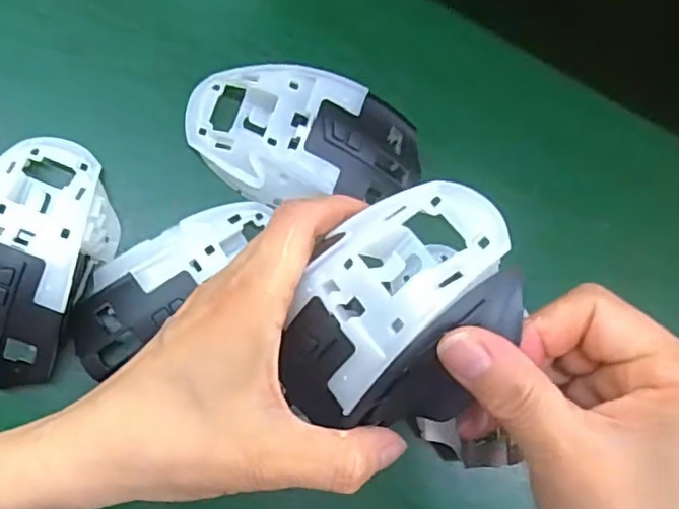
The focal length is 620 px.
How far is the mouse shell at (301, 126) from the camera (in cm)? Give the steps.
Edge pixels: (185, 134), (416, 131)
Actual span ≈ 11.2 cm
Apparent span = sqrt((416 - 185)^2 + (134 - 131)^2) = 231 px
Distance from the camera = focal length * actual span / apparent span = 620 * 11.2 / 231 = 30.1 cm
